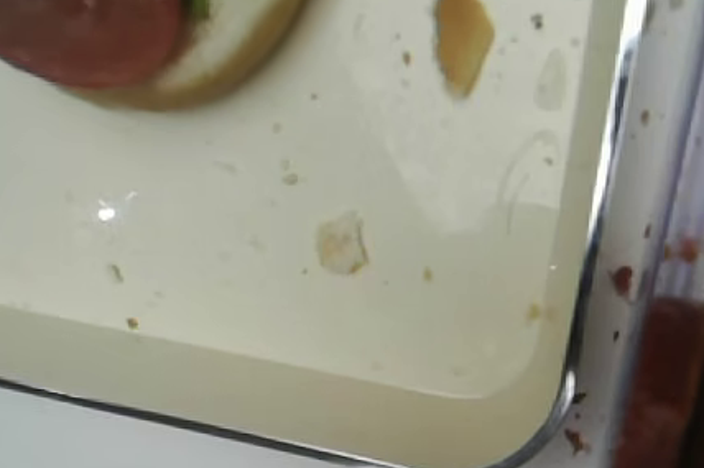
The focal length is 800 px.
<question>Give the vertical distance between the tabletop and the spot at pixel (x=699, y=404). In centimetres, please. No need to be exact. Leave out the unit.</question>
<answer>5</answer>
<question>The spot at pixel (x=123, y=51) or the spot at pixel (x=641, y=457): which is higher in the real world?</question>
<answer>spot at pixel (x=641, y=457)</answer>
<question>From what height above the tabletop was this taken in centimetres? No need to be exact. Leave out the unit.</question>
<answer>18</answer>
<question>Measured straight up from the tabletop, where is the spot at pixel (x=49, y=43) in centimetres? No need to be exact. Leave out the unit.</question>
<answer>3</answer>
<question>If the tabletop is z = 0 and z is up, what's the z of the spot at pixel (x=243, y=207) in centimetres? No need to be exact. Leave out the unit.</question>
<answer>0</answer>
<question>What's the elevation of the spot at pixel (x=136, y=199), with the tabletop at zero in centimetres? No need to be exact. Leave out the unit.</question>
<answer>0</answer>
